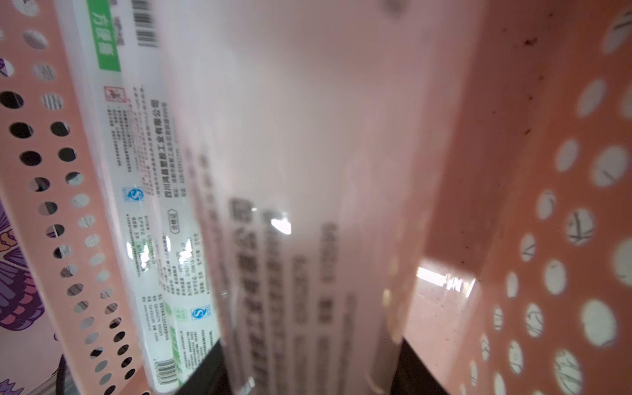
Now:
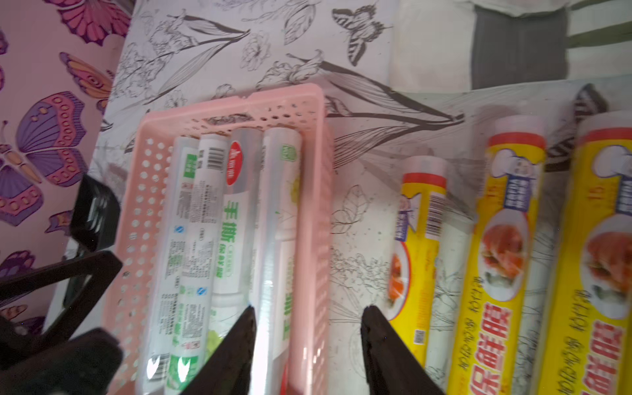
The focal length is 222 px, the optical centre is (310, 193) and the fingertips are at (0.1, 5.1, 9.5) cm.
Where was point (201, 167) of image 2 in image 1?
[124, 39]
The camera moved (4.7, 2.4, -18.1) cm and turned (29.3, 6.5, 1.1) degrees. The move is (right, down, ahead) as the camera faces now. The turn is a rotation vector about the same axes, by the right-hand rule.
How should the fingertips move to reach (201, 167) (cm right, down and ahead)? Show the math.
In image 1: (124, 39)
Lens distortion: small
Without the rotation = (124, 39) rotated by (-29.3, -6.5, -1.1) degrees = (116, 168)
Shift in x = 116 - 201 = -85 px
Pixels from centre = 116 - 310 = -194 px
Depth = (focal length × move right - pixels from centre × move ahead) / shift = (222 × 4.7 - (-194) × (-18.1)) / (-85) = (1043.4 - 3511.4) / (-85) = -2468 / (-85) = 29.0 cm
Right of the camera = (x - centre x) × depth / focal length = (201 - 310) × 29.0 / 222 = -14.2 cm
Down from the camera = (y - centre y) × depth / focal length = (167 - 193) × 29.0 / 222 = -3.4 cm
Offset = (right, down, depth) - fingertips = (-14.2, -3.4, 29.0) - (0.1, 5.1, 9.5) = (-14.3, -8.5, 19.5) cm
If I closed now, would that point be between the fingertips? no
